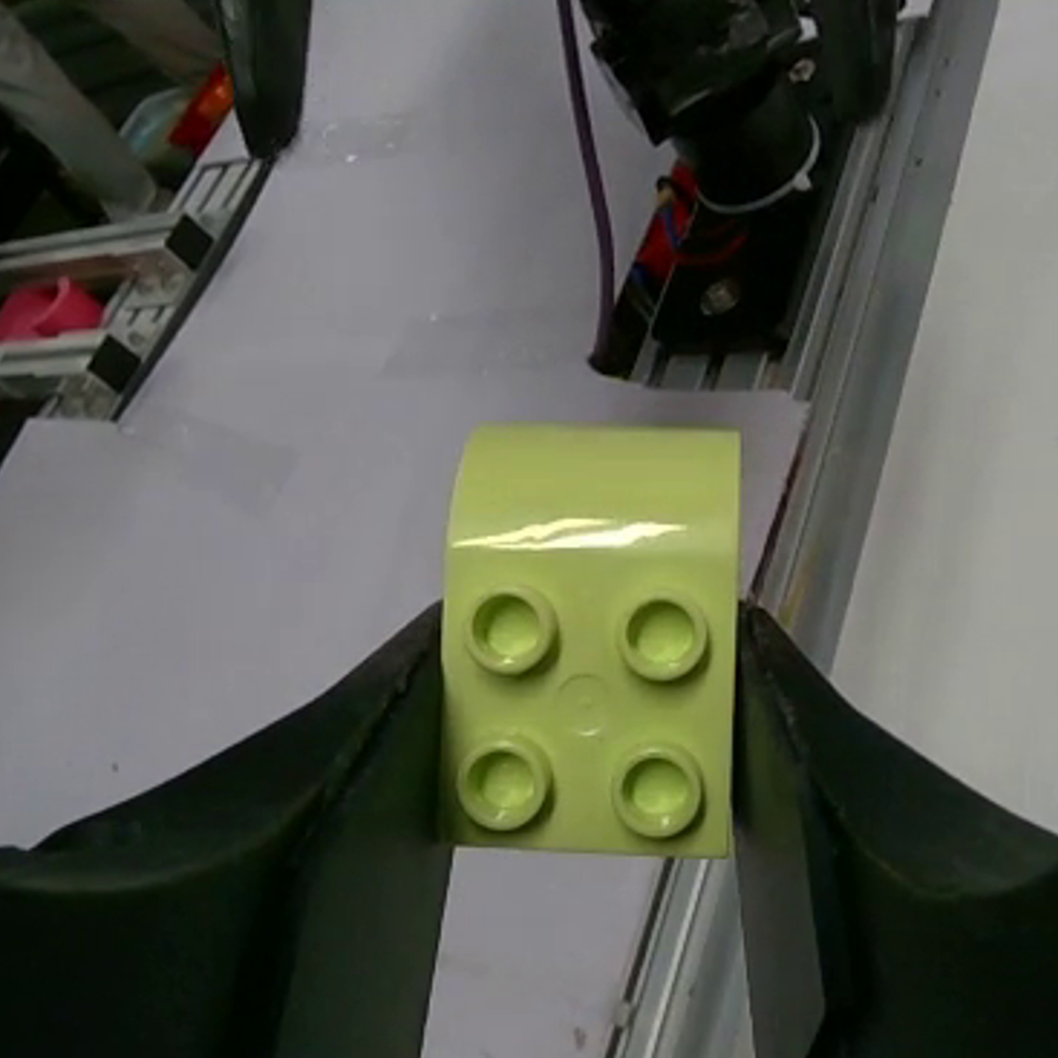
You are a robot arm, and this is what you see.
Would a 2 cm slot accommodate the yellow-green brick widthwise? No.
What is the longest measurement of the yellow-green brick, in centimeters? Probably 4.7 cm.
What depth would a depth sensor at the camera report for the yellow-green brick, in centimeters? Maybe 11.9 cm.
